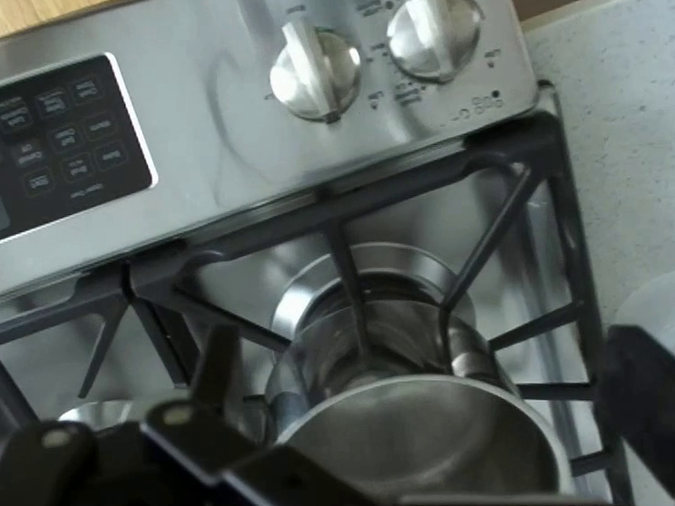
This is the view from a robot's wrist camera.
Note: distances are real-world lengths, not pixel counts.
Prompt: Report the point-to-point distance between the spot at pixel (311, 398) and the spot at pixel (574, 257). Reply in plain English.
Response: A straight line from the spot at pixel (311, 398) to the spot at pixel (574, 257) would be 7.7 inches long.

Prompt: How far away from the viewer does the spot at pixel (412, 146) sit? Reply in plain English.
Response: The depth at the spot at pixel (412, 146) is 15.6 inches.

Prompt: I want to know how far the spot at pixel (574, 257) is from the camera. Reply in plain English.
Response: The distance between the lens and the spot at pixel (574, 257) is 17.1 inches.

